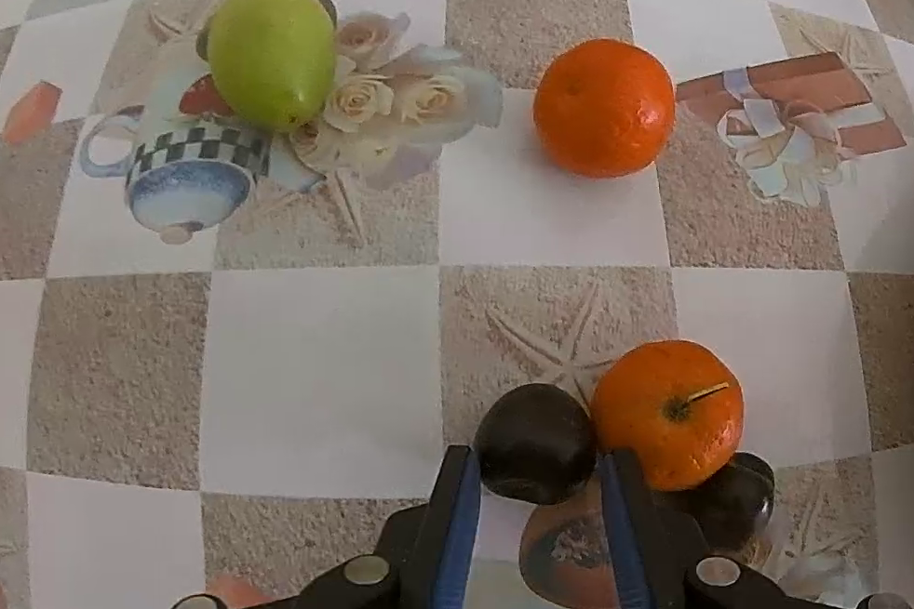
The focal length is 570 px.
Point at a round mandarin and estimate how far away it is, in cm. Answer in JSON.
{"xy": [605, 107], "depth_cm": 13.9}
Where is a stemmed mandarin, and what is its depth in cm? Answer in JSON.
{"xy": [670, 414], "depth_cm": 12.1}
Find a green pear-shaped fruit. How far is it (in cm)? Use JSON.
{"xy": [272, 54], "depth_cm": 13.1}
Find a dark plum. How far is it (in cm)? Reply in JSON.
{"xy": [535, 444], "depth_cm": 12.3}
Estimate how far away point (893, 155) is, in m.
0.19
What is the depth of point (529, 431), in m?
0.12
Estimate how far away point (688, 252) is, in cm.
16.6
